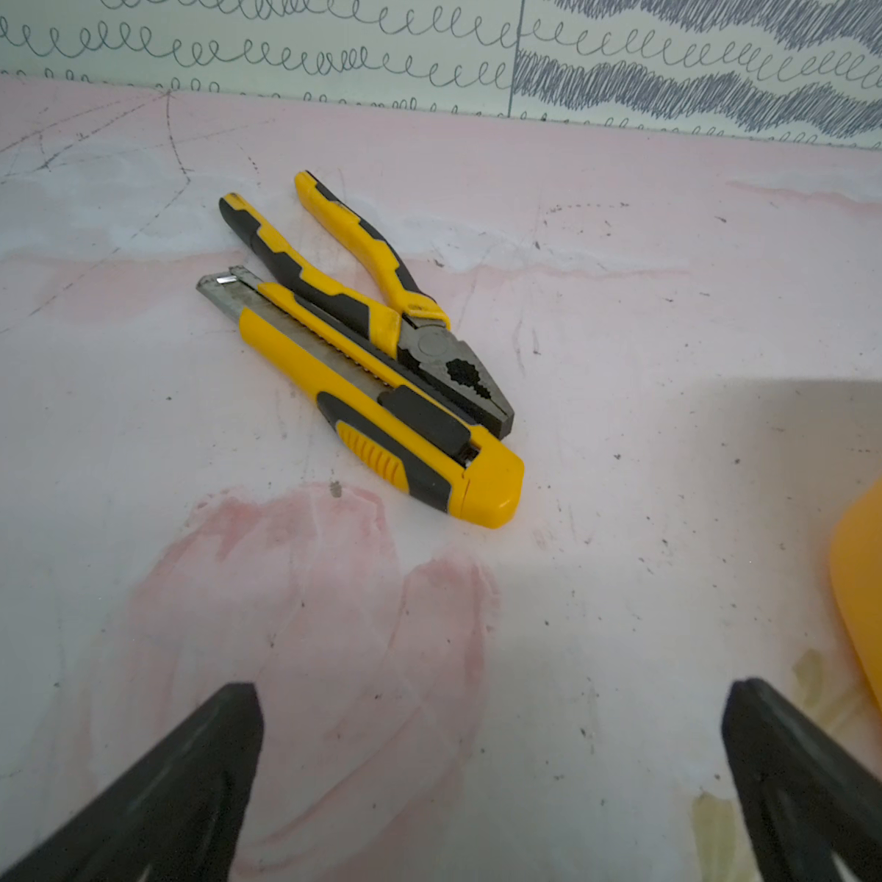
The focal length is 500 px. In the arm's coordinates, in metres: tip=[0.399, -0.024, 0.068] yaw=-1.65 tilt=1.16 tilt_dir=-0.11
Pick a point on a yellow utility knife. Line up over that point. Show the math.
Yellow utility knife: at (386, 411)
Where the gripper would land: (477, 756)
Offset right in the image ≈ -0.036 m
Offset up in the image ≈ 0.093 m
Image right, in the arm's axes = (cos(yaw), sin(yaw)) = (cos(-1.65), sin(-1.65)) = (-0.079, -0.997)
Image up, in the arm's axes = (-sin(yaw), cos(yaw)) = (0.997, -0.079)
Move = offset right × image right + offset up × image up = -0.036 × (-0.079, -0.997) + 0.093 × (0.997, -0.079) = (0.096, 0.029) m
New position = tip + move = (0.399, -0.024) + (0.096, 0.029) = (0.495, 0.005) m
Length of the move = √(0.096² + 0.029²) = 0.100 m
Already lined up (within 0.02 m)? 0.100 ≥ 0.02, so no
